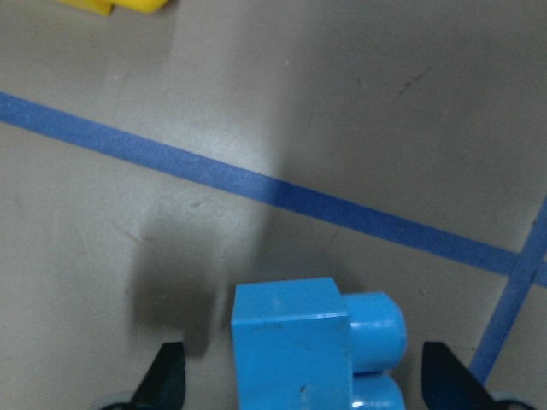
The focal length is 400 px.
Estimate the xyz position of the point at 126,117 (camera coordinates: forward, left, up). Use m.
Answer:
(0.140, 0.053, 0.032)

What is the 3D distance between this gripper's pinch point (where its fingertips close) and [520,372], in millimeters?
91

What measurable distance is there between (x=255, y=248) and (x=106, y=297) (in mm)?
61

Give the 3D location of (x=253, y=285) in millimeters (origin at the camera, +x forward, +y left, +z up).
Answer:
(149, 8, -30)

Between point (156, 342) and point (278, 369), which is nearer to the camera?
point (278, 369)

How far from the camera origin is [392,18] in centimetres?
13.6

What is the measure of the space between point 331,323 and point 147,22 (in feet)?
0.384

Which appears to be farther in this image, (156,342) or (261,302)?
(156,342)

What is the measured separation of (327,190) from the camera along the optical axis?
14.8 centimetres

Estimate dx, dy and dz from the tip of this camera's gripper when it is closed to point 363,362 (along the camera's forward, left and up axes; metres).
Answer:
(-0.026, -0.017, 0.005)

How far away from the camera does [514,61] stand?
14.0 centimetres

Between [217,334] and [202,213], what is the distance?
49mm

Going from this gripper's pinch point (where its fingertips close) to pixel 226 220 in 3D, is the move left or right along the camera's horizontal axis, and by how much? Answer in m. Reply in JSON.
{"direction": "left", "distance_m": 0.031}

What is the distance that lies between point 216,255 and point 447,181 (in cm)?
9.1

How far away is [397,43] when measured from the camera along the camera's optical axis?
13.8 centimetres

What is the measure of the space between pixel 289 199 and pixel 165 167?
0.047 m

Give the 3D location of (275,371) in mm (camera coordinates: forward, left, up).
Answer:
(127, 0, -53)

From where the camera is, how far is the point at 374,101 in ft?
0.465

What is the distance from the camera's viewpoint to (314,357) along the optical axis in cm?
12.7

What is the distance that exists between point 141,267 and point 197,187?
38 mm

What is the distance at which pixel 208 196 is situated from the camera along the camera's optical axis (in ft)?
0.480

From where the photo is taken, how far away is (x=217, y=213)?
0.148m

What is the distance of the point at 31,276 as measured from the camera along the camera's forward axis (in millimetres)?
150

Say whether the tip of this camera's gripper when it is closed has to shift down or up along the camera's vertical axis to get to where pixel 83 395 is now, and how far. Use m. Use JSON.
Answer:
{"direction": "down", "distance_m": 0.019}
